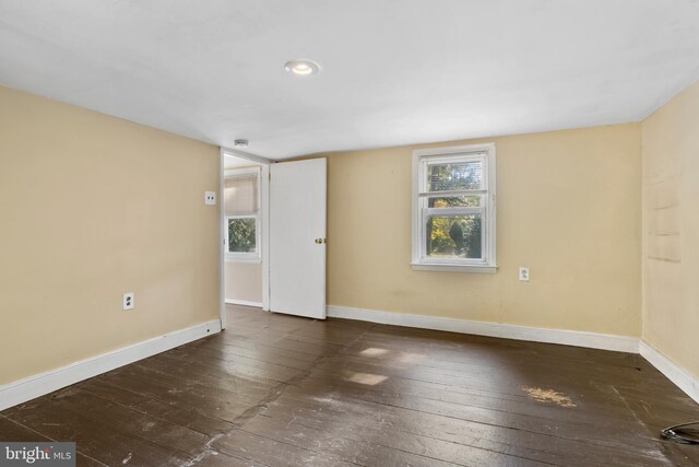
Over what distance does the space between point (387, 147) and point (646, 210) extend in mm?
2477

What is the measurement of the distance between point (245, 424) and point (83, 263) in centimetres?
179

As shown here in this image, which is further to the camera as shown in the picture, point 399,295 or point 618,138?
point 399,295

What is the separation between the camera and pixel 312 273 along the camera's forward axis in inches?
167

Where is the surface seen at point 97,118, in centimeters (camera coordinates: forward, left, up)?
(267, 198, 90)

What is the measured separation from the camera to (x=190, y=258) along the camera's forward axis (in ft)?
11.5

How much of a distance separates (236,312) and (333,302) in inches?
54.2

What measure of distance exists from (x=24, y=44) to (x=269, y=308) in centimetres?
354

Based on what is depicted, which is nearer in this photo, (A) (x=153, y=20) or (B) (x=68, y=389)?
(A) (x=153, y=20)

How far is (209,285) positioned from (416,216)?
7.91 feet

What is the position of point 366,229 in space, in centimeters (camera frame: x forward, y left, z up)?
(412, -20, 5)

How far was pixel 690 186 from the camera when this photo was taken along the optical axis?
2.31 m

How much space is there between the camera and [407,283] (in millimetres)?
3895

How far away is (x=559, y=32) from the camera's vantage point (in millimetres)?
1624

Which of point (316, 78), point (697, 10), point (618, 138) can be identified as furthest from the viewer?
point (618, 138)

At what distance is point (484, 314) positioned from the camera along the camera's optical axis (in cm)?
354

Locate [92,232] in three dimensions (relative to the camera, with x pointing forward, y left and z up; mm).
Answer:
(2645, 2000, 8)

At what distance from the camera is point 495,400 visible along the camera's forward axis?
87.1 inches

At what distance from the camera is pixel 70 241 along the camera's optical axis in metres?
2.51

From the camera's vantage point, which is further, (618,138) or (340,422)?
(618,138)

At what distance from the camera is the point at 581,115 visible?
2805 mm

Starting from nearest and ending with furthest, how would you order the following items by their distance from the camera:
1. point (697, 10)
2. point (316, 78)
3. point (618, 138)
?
1. point (697, 10)
2. point (316, 78)
3. point (618, 138)

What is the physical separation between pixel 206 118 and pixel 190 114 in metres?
0.14
